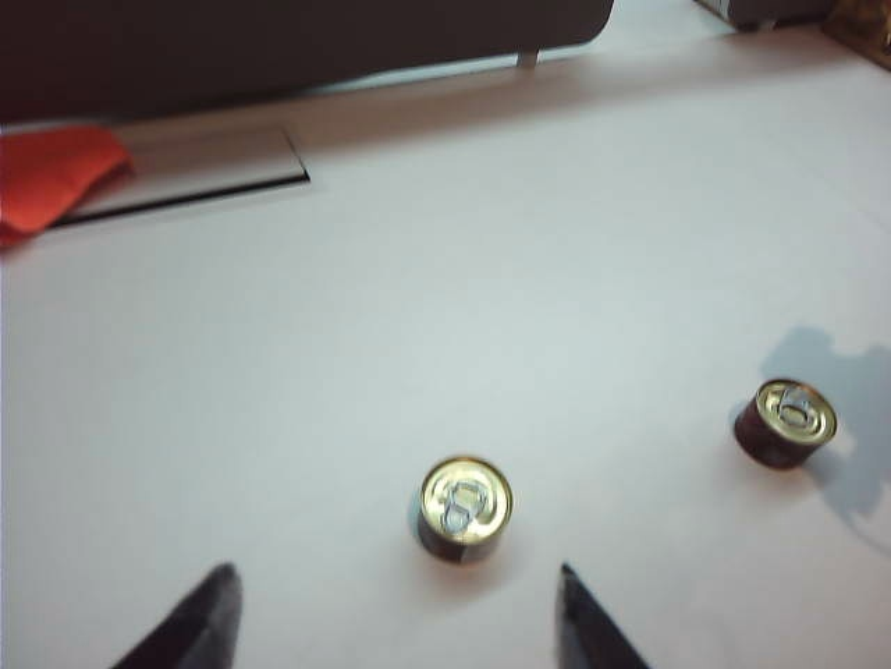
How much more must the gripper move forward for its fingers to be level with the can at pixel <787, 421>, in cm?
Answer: Approximately 28.1 cm.
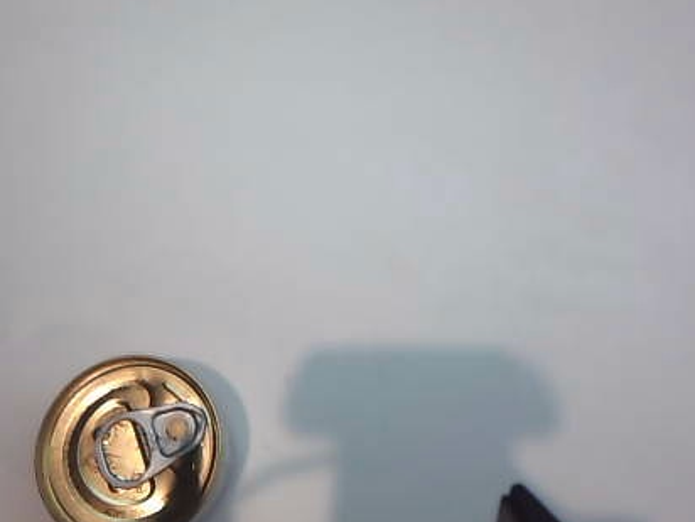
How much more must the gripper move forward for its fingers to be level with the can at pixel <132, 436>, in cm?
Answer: Approximately 9.4 cm.
